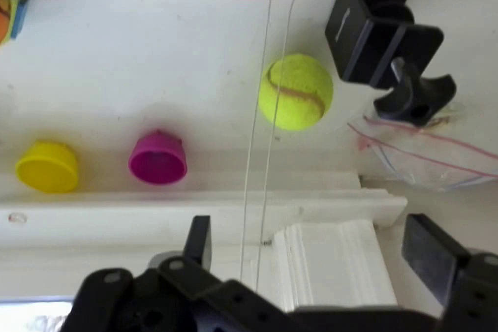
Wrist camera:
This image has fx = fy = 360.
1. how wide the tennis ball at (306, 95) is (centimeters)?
6.2 cm or so.
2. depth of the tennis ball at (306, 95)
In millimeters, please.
The depth is 297 mm.
